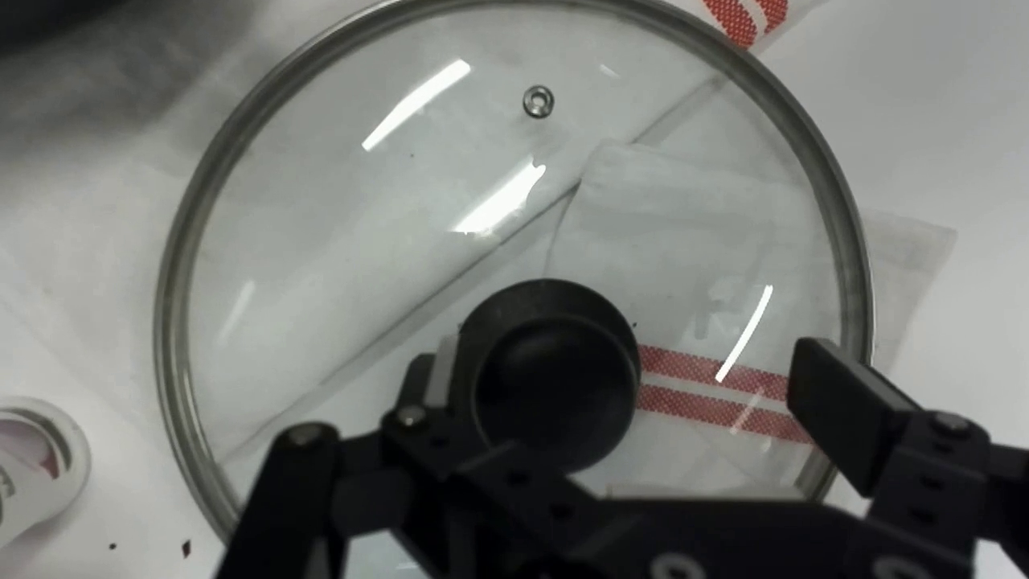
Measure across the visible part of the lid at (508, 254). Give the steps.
True span ≈ 24.3 cm
Edge pixels: (162, 277), (860, 232)
Apparent span = √((860 - 162)² + (277 - 232)²) = 699 px
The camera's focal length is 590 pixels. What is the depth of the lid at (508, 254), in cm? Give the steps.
Distance from the camera = focal length · true span / apparent span = 590 · 24.3 / 699 = 20.5 cm
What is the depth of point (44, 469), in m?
0.19
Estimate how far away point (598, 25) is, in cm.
20.3
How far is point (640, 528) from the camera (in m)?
0.08
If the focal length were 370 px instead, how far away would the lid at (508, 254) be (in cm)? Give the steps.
Distance from the camera = focal length · true span / apparent span = 370 · 24.3 / 699 = 12.9 cm
